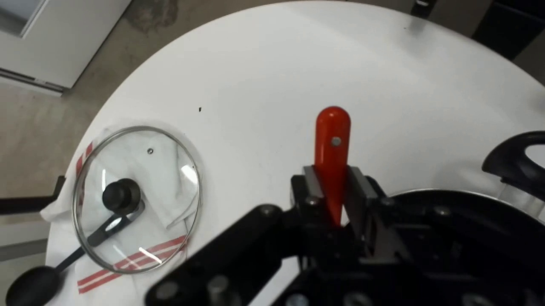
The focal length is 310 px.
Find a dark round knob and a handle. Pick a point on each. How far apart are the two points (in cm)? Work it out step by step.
Dark round knob: pixel (121, 191), depth ≈ 47.2 cm
Handle: pixel (508, 164), depth ≈ 28.9 cm
Gap across the image ≈ 44.8 cm
Depth gap = 47.2 - 28.9 = 18.3 cm
Distance = √(gap across the image² + depth gap²) = √(44.8² + 18.3²) = 48.4 cm
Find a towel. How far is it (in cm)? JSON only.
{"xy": [142, 156], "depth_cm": 52.0}
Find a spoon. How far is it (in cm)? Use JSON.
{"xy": [32, 289], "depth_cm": 55.7}
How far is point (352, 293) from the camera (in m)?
0.074
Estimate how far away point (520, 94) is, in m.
0.374
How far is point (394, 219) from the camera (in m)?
0.114
